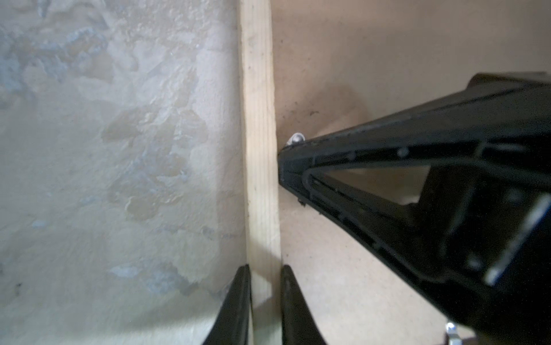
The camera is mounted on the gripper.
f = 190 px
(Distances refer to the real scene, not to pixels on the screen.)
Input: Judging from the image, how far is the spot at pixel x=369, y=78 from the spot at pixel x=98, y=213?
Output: That's roughly 16.3cm.
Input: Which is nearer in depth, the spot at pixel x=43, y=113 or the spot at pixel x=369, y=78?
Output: The spot at pixel x=43, y=113.
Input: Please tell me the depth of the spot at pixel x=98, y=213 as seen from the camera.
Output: Looks like 9.3cm.
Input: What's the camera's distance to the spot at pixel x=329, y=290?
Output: The depth is 11.2cm.
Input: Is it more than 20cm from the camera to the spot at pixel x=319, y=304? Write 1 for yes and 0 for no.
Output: 0
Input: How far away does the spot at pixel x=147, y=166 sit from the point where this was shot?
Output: Depth: 9.7cm.
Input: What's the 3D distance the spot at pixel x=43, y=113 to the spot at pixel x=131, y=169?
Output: Roughly 4.5cm.
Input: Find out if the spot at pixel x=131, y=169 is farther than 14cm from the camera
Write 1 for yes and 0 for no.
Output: 0
